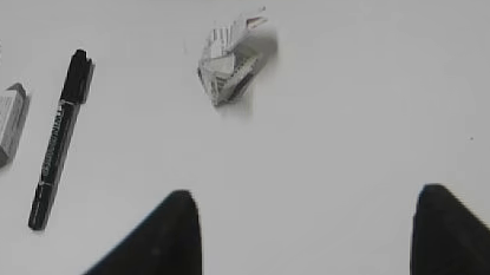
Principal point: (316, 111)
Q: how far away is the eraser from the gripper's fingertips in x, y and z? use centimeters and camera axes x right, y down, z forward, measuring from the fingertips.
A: -19.4, -0.4, 24.1
